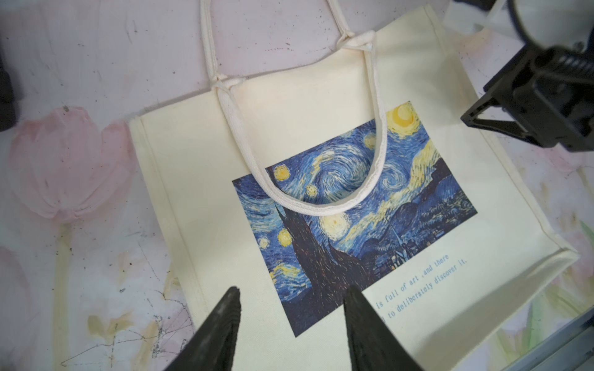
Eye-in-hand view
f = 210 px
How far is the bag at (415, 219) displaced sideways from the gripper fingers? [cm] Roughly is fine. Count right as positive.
15
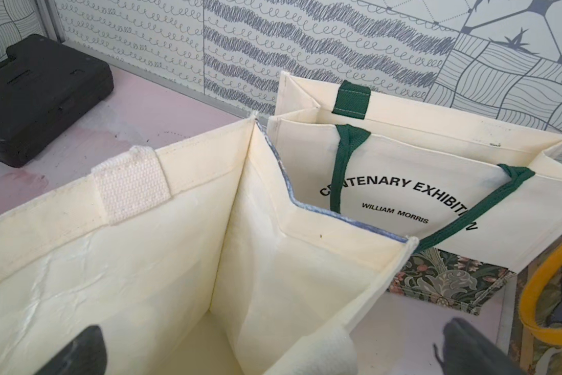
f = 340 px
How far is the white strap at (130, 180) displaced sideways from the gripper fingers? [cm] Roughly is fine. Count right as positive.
-10
